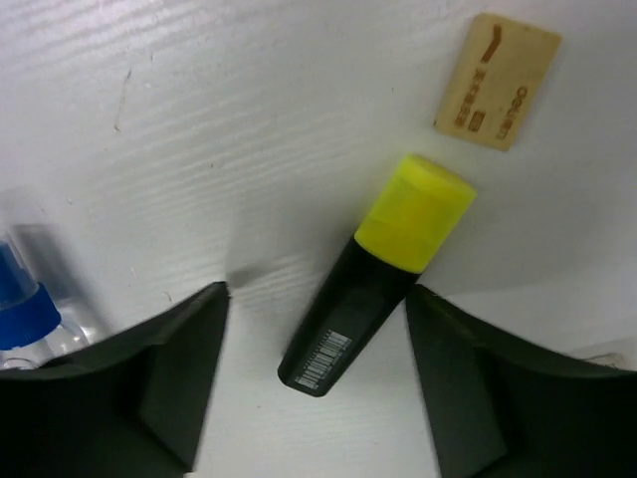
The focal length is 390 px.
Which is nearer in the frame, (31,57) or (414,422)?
(31,57)

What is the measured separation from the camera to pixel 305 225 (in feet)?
0.458

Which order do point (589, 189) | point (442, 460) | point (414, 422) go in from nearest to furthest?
point (442, 460)
point (589, 189)
point (414, 422)

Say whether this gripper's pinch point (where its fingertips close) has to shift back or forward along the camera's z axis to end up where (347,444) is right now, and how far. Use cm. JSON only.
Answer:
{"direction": "forward", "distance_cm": 4.0}

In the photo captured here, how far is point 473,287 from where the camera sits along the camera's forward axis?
146 mm

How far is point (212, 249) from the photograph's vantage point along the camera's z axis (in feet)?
0.482

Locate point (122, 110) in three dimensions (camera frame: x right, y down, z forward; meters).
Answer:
(-0.063, -0.041, 0.127)

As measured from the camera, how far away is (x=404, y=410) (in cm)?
17.6

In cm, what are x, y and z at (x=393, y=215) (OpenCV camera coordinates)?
(2.5, -0.7, 12.3)

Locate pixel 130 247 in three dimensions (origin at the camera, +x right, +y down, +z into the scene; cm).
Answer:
(-7.0, 0.4, 14.9)

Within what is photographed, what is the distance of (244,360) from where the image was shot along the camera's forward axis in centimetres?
17.0

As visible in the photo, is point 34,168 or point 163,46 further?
point 34,168

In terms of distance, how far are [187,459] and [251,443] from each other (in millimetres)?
97

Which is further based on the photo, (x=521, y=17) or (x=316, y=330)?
(x=316, y=330)

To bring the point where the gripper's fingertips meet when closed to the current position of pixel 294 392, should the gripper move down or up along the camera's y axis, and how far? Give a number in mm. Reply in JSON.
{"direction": "down", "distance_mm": 49}

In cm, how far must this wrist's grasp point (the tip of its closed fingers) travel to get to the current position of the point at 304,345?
2.1

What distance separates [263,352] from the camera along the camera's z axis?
0.167 metres

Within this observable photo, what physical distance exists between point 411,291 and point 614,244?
0.072 meters

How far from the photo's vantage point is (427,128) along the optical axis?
0.122 metres

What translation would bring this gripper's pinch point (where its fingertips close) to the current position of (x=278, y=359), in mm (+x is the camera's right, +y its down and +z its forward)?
(-16, 32, 19)

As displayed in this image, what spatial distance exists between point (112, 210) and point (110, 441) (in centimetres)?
9.6

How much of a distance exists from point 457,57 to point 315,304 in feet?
0.306

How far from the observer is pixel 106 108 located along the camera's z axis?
0.127m

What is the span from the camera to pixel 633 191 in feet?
0.412

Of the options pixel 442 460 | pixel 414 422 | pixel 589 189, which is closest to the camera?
pixel 442 460

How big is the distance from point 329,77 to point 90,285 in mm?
125
